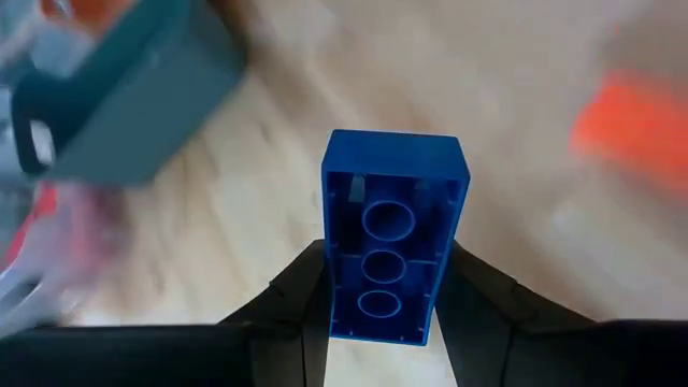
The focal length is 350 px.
width of the blue block? Tell me briefly.
To grasp the blue block, the gripper must open about 1.2 inches.
Give the depth of the blue block relative to the camera. Tell me briefly.
The blue block has a depth from the camera of 2.9 inches.
